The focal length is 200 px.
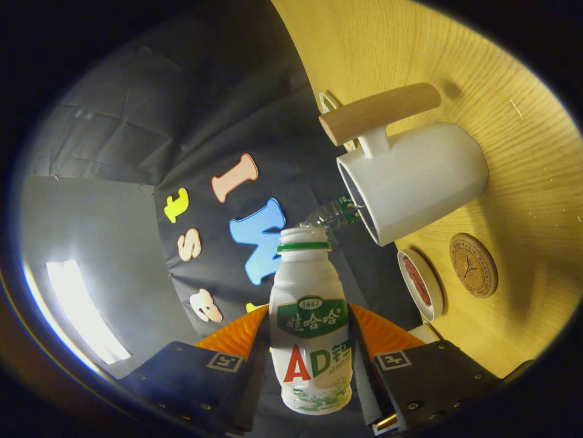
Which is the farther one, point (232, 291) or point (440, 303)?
point (232, 291)

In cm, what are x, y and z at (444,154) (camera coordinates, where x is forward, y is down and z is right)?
(11.2, -5.9, 11.6)

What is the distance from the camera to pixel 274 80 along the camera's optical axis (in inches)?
30.85

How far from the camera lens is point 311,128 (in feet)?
2.773

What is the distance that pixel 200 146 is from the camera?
101.0 cm

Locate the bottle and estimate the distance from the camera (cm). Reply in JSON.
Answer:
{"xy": [310, 322], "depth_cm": 9.8}

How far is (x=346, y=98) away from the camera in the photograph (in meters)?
0.327

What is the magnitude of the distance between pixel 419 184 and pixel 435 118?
0.105 metres

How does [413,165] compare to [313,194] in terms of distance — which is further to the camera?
[313,194]

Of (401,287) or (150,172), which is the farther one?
(150,172)

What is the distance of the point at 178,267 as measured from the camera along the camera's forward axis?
1.082 m

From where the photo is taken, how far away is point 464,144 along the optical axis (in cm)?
10.5

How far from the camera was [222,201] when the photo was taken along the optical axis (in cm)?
98.1

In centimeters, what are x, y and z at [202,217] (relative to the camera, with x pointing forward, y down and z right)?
(102.3, -1.4, -49.2)

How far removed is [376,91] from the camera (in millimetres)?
205

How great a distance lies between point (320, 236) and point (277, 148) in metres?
0.874

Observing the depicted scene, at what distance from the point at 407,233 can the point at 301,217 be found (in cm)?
69.4

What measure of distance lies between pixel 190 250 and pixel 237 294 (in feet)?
1.333
